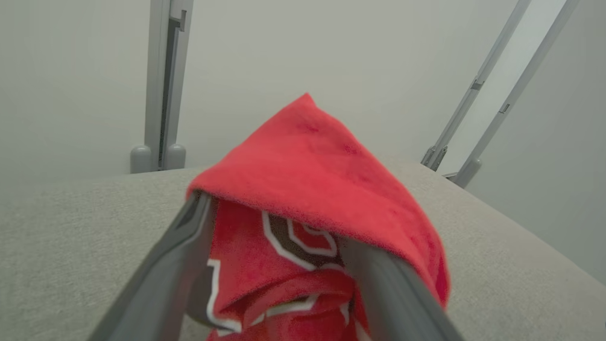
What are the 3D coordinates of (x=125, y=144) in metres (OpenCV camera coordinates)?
(-0.341, -0.050, 0.541)

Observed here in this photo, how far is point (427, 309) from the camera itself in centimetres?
6.3

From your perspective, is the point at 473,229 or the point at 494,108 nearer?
the point at 473,229

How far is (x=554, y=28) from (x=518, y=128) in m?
0.375

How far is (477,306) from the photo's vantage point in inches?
11.29

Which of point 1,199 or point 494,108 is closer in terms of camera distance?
point 1,199

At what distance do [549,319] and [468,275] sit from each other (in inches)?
3.61

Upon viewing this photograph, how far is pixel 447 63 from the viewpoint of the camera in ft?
3.328

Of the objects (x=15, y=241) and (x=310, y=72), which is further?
(x=310, y=72)

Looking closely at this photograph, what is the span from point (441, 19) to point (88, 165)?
38.27 inches

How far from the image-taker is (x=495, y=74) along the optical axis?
122.7 cm

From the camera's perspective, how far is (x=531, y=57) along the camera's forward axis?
1124 mm

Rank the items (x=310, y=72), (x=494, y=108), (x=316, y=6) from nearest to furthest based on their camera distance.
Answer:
(x=316, y=6) → (x=310, y=72) → (x=494, y=108)

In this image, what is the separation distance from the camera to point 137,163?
0.567 metres

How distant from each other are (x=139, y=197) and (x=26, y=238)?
9.6cm

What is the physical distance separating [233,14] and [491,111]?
117.0 cm

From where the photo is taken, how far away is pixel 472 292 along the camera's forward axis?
0.299m

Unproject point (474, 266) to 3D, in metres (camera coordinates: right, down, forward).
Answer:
(0.192, 0.108, 0.340)

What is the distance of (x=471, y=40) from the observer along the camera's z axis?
1.027 meters

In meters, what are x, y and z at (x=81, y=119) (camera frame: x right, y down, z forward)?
(-0.380, -0.087, 0.474)

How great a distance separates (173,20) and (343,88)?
455 mm

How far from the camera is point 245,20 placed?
1.804 ft

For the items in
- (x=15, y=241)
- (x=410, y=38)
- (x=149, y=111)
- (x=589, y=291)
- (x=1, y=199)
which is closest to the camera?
(x=15, y=241)
